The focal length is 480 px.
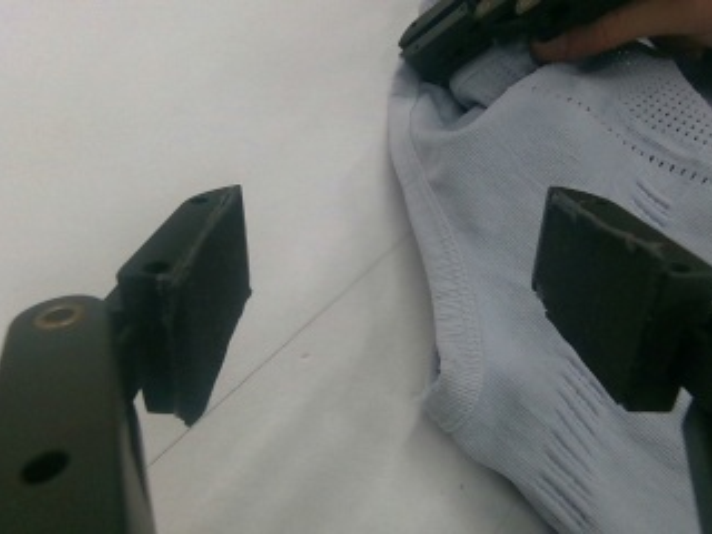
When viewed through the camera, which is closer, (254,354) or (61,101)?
(254,354)

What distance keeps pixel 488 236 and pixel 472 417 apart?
0.240 ft

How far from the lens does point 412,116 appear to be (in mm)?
233

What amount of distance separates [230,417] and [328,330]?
4.6 cm

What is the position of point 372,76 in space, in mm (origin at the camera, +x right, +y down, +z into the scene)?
(9, -104, 263)

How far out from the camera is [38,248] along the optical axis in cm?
18.4

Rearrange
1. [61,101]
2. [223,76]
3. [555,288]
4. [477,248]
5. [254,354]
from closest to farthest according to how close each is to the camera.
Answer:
[555,288]
[254,354]
[477,248]
[61,101]
[223,76]

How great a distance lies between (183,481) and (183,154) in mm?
137

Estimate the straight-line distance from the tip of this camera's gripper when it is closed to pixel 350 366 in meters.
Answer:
0.08

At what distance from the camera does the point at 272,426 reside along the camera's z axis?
0.528 ft

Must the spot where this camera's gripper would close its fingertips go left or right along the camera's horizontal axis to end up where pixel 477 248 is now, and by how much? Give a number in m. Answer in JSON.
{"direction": "right", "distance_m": 0.043}

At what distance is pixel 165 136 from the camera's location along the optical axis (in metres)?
0.22

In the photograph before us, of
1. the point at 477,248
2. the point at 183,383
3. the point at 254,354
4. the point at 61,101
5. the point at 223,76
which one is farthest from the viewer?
the point at 223,76

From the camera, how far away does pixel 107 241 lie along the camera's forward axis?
189 mm

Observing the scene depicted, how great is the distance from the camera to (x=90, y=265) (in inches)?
7.19

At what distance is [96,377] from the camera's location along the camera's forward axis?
0.205 feet

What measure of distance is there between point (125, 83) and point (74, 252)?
9.9cm

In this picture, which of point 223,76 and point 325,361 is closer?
point 325,361

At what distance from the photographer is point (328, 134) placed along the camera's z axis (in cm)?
23.5

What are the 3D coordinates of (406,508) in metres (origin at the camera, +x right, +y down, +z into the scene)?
(0.016, 0.077, 0.153)

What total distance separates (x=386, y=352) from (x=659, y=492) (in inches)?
3.90

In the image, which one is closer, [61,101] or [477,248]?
[477,248]

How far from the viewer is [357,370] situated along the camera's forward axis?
0.17 meters

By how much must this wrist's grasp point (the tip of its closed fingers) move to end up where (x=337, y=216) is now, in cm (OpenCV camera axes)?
(-1.4, -1.7, 10.2)

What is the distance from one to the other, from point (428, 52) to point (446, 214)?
89mm

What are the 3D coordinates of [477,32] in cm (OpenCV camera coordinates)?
(5.6, -10.8, 22.0)

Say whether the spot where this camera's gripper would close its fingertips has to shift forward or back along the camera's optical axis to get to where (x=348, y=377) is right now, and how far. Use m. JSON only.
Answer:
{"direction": "forward", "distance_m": 0.066}
